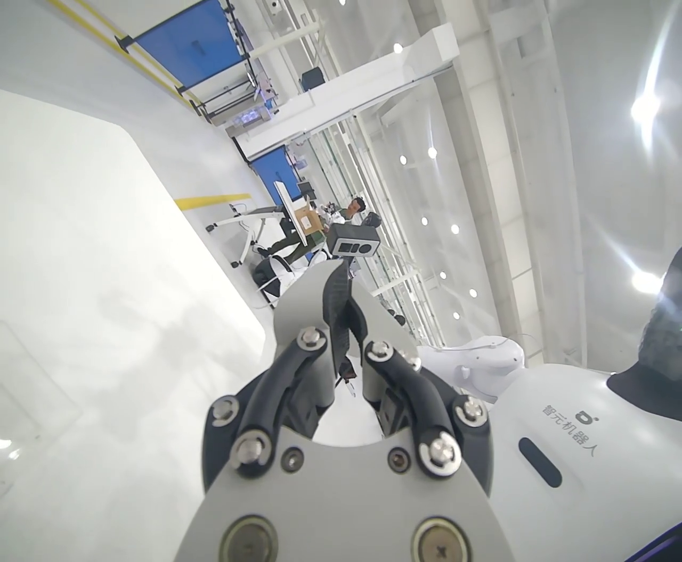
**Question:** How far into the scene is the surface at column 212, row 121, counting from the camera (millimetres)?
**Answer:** About 3861mm.

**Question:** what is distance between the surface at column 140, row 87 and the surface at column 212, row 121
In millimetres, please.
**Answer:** About 1886mm.

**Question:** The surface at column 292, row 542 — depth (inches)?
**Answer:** About 2in.

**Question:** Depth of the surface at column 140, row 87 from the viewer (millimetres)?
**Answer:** About 2148mm.

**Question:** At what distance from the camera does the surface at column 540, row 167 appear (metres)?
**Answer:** About 3.28m.

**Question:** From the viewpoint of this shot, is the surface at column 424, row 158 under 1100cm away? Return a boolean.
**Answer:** True

